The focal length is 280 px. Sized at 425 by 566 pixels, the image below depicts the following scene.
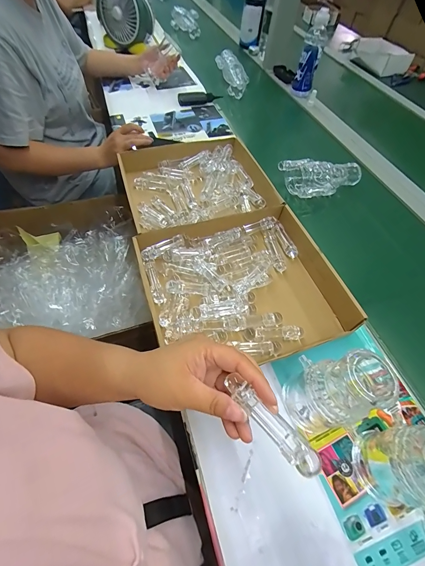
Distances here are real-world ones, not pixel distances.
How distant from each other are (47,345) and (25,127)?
0.568 m

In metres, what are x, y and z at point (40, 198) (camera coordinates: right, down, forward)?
(-0.544, -0.268, 0.867)

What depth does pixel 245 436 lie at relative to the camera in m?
0.247

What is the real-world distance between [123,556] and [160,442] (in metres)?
0.258

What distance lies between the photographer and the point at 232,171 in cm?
68.2

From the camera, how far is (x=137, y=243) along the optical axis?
504mm

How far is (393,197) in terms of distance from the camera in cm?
67.4

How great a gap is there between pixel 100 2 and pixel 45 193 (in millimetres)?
921

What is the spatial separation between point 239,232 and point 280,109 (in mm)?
898

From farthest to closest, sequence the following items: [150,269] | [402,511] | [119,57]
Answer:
[119,57]
[150,269]
[402,511]

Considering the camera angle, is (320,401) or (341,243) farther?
(341,243)

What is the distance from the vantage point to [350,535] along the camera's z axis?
35.8 cm

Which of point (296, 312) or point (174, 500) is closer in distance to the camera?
point (174, 500)

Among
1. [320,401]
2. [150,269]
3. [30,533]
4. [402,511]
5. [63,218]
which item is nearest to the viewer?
[30,533]

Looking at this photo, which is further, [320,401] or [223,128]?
[223,128]

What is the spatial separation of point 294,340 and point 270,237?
0.210m

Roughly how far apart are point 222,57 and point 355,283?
95.1 cm

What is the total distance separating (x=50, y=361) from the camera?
0.309 metres

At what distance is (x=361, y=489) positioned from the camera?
382mm

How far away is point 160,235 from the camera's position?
0.527 meters

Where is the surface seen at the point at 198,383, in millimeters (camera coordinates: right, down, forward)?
(-13, 86, 251)

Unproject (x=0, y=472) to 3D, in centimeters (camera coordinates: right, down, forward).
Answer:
(-14.0, 12.5, 19.2)

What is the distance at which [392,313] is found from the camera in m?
0.692
